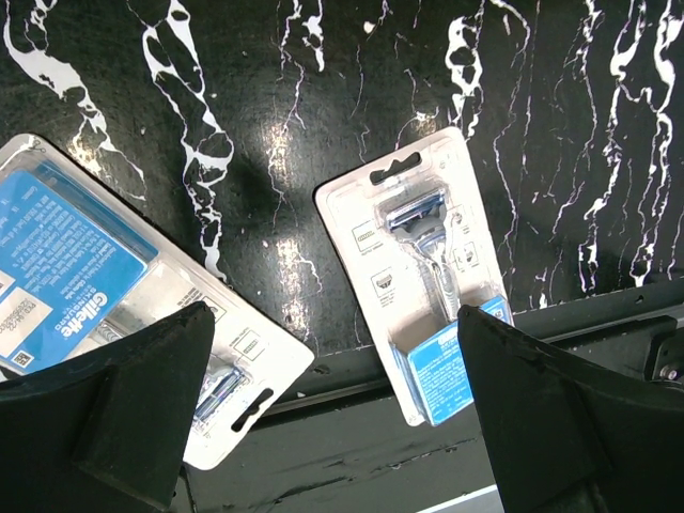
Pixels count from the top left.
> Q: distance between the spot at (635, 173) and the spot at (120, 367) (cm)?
around 37 centimetres
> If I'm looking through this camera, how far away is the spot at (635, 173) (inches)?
around 13 inches
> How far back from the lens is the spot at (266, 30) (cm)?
around 21 centimetres
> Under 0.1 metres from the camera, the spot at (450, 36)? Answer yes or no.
no
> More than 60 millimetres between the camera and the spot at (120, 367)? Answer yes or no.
yes
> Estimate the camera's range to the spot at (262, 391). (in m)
around 0.27 metres
